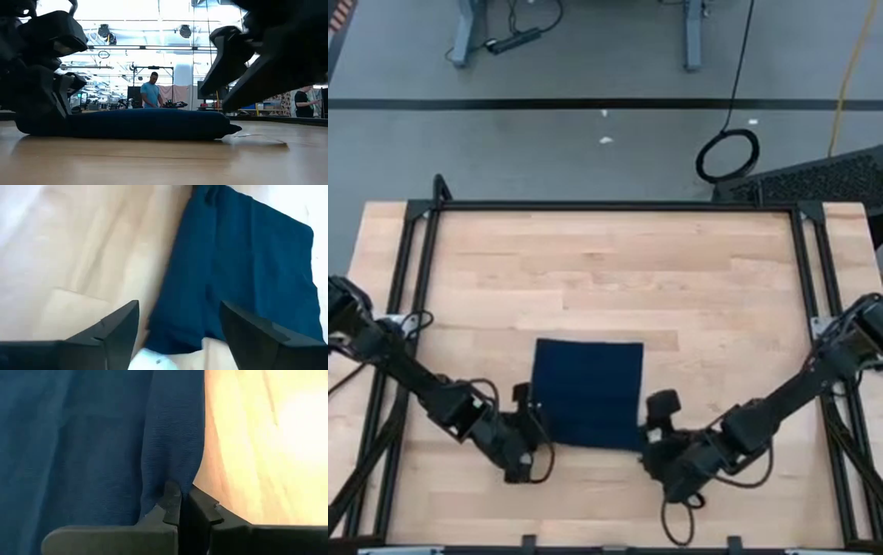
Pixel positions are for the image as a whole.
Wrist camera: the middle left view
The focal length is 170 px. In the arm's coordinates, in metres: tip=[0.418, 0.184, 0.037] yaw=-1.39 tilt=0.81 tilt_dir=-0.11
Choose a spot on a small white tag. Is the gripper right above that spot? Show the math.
Small white tag: at (154, 361)
Going straight down, the gripper lands at: (163, 317)
Error right in the picture ≈ -0.006 m
Error up in the picture ≈ -0.035 m
Picture right, in the arm's axes = (cos(yaw), sin(yaw)) = (cos(-1.39), sin(-1.39)) = (0.180, -0.984)
Picture up, in the arm's axes = (-sin(yaw), cos(yaw)) = (0.984, 0.180)
Move = error right × picture right + error up × picture up = -0.006 × (0.180, -0.984) + (-0.035) × (0.984, 0.180) = (-0.036, 0.000) m
New position = tip + move = (0.418, 0.184) + (-0.036, 0.000) = (0.382, 0.184) m
Length of the move = √((-0.036)² + 0.000²) = 0.036 m
Lined up (within 0.02 m)? 0.036 ≥ 0.02, so no
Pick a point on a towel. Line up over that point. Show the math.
Towel: at (241, 272)
Going straight down, the gripper lands at: (163, 317)
Error right in the picture ≈ 0.096 m
Error up in the picture ≈ 0.057 m
Picture right, in the arm's axes = (cos(yaw), sin(yaw)) = (cos(-1.39), sin(-1.39)) = (0.180, -0.984)
Picture up, in the arm's axes = (-sin(yaw), cos(yaw)) = (0.984, 0.180)
Move = error right × picture right + error up × picture up = 0.096 × (0.180, -0.984) + 0.057 × (0.984, 0.180) = (0.073, -0.084) m
New position = tip + move = (0.418, 0.184) + (0.073, -0.084) = (0.491, 0.100) m
Length of the move = √(0.073² + (-0.084)²) = 0.111 m
Lined up before the move (within 0.02 m)? 0.111 ≥ 0.02, so no
